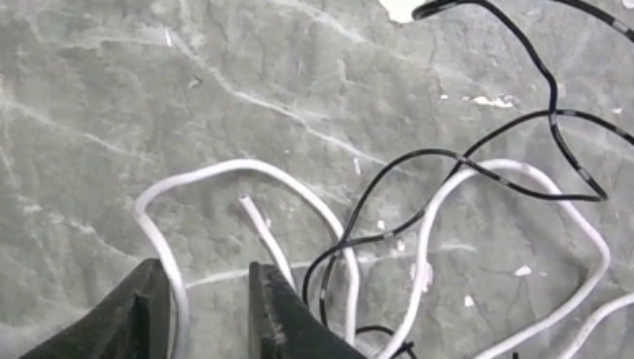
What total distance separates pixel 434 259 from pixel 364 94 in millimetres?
51

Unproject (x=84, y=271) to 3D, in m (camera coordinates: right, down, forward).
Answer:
(-0.066, 0.026, 0.194)

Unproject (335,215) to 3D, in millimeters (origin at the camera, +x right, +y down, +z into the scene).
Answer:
(4, 10, 202)

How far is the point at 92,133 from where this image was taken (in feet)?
0.636

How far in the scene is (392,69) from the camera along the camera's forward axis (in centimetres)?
20.4

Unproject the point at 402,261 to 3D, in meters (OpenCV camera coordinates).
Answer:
(0.023, 0.023, 0.205)

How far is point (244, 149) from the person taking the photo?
0.199 metres

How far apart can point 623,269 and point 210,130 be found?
124mm

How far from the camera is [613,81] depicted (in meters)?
0.211

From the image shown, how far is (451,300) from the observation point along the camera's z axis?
8.13 inches

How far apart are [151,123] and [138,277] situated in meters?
0.077

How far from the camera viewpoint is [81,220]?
0.194m

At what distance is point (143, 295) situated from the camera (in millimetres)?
114

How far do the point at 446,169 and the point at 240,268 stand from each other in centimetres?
6.4

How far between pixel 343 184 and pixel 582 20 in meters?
0.082

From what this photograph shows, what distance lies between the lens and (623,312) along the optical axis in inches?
8.39

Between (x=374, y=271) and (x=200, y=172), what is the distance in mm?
58

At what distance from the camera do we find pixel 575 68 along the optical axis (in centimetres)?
21.0
